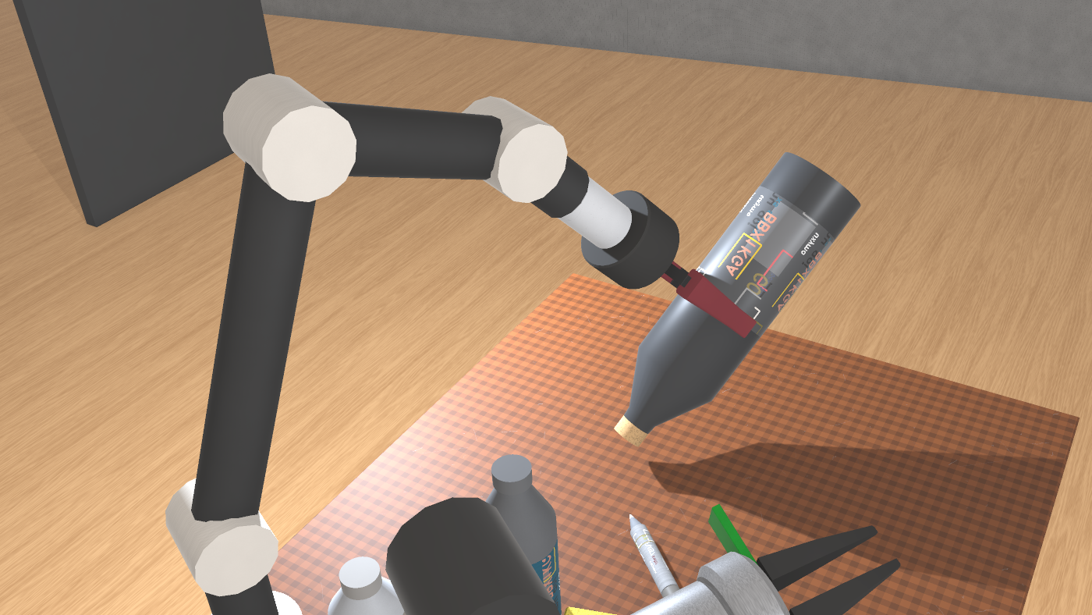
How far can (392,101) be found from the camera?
3614 mm

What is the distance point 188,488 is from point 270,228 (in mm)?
237

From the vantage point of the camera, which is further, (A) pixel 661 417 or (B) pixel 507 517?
(A) pixel 661 417

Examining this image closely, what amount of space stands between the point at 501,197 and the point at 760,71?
1.237 meters

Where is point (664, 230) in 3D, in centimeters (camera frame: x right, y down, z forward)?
(10.1, -6.5, 89.2)

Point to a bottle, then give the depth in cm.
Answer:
(749,279), 96.8 cm

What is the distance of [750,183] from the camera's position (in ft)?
9.845

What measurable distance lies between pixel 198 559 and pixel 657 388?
44.2cm

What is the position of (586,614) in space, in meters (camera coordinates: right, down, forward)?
(0.033, 0.250, 0.853)

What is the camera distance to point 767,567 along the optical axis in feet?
2.036

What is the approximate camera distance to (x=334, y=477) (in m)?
2.065

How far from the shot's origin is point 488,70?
12.512 ft

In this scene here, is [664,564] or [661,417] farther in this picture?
[661,417]

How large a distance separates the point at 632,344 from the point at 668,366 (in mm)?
223

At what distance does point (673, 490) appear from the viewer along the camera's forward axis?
1.003 metres

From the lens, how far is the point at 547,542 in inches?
31.30

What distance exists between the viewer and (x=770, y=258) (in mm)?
965

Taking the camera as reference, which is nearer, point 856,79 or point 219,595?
point 219,595
